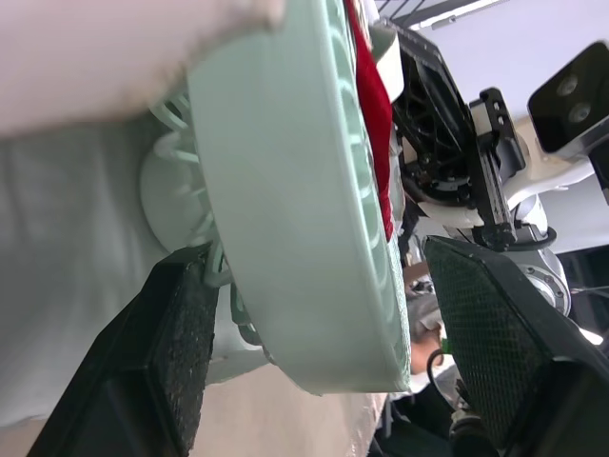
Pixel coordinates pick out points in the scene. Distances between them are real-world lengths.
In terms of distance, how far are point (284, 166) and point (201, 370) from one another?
0.158 feet

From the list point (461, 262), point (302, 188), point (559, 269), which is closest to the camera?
point (302, 188)

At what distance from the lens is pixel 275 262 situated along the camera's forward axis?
0.064 metres

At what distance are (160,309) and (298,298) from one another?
0.024 metres

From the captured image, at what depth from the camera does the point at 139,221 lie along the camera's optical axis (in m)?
0.113

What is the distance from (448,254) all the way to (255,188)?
0.050 meters

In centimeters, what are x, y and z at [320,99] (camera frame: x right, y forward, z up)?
(0.2, 5.8, 2.0)

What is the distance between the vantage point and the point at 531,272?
247 mm

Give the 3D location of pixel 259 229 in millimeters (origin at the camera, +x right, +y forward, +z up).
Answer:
(-8, 63, -1)

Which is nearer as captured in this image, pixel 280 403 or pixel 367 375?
pixel 367 375

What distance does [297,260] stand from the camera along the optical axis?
64 millimetres

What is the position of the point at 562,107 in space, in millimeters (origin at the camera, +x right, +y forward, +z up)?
(119, 171, 55)

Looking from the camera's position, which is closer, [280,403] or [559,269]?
[280,403]

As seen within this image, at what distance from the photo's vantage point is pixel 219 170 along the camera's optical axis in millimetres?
63

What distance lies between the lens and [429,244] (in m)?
0.100

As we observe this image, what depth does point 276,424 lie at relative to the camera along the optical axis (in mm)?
173

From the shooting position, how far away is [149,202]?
11.5 centimetres

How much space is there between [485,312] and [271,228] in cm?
4.3

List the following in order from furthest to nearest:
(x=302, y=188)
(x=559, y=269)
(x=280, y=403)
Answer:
(x=559, y=269), (x=280, y=403), (x=302, y=188)

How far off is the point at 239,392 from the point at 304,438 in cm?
7.1

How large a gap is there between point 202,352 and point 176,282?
0.060ft

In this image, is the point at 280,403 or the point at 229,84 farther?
the point at 280,403

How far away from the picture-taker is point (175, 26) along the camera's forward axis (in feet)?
0.199
